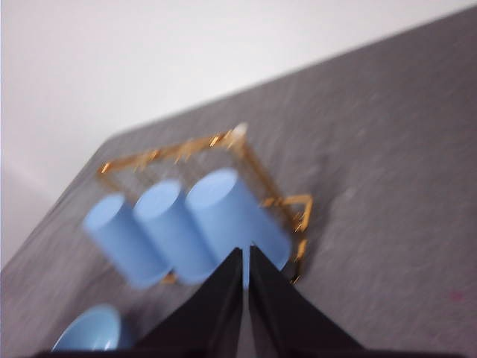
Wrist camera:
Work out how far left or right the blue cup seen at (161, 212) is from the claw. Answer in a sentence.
The left/right gap between the gripper fingers and the blue cup seen at (161, 212) measures 8.6 centimeters left.
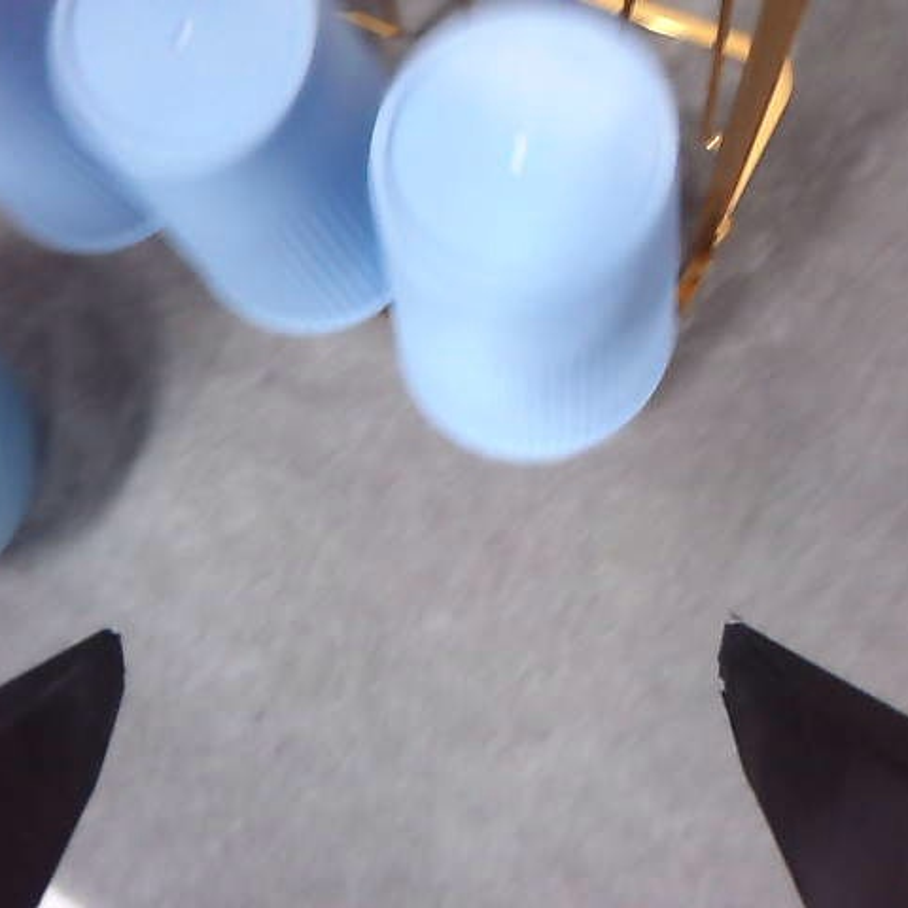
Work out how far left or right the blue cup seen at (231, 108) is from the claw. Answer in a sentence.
The left/right gap between the gripper fingers and the blue cup seen at (231, 108) measures 3.8 centimeters left.
